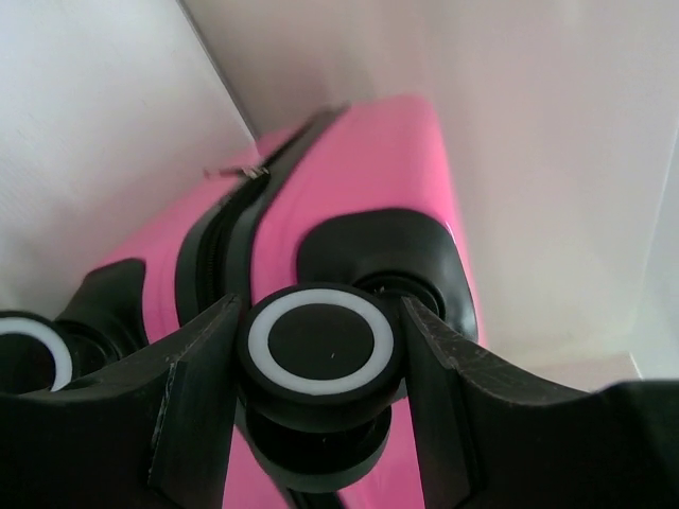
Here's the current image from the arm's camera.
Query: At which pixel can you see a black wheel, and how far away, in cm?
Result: x=320, y=341, 12.6 cm
